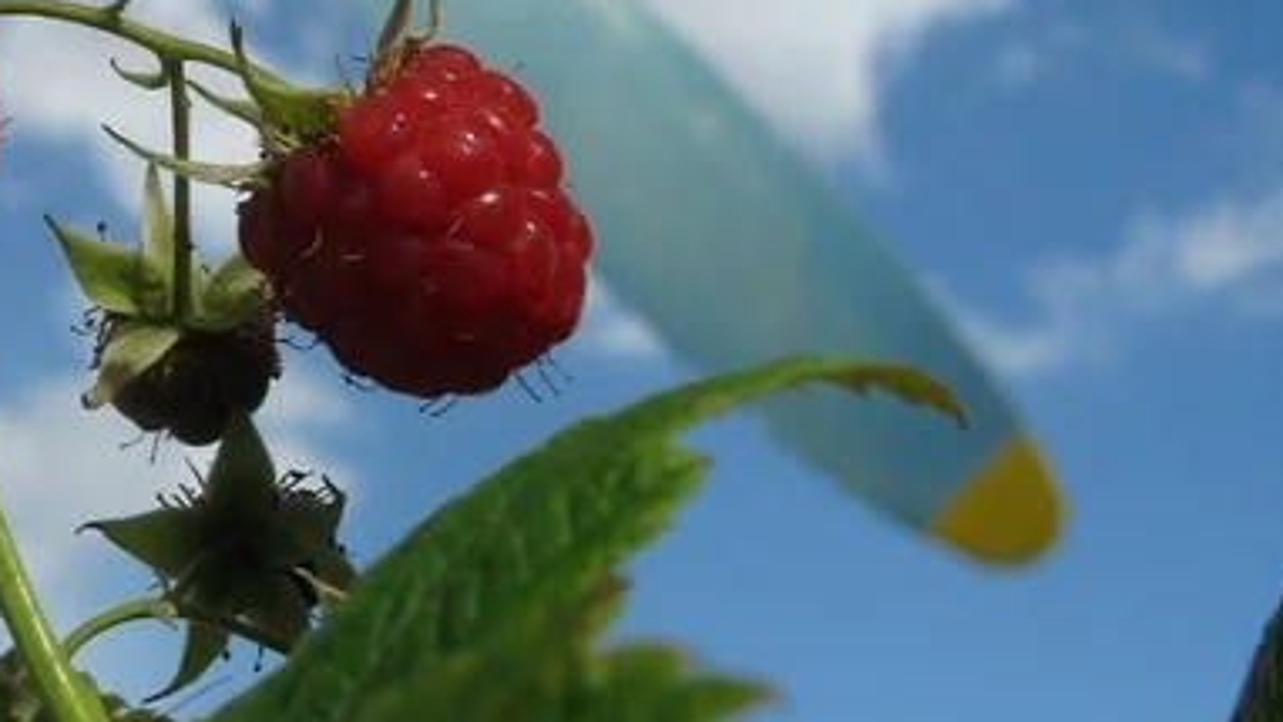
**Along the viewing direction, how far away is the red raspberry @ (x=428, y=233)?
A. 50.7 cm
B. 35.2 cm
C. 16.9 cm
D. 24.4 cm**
D. 24.4 cm

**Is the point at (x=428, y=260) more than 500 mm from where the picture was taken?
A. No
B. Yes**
A. No

